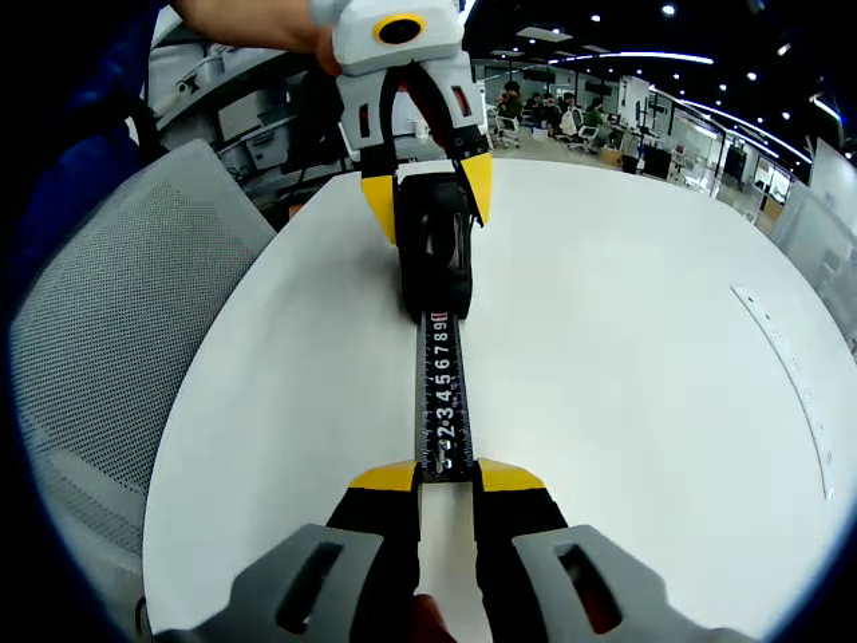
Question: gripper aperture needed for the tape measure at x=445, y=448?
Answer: The tape measure at x=445, y=448: about 2.4 cm.

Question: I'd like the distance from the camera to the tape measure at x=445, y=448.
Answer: 12.0 cm from the camera.

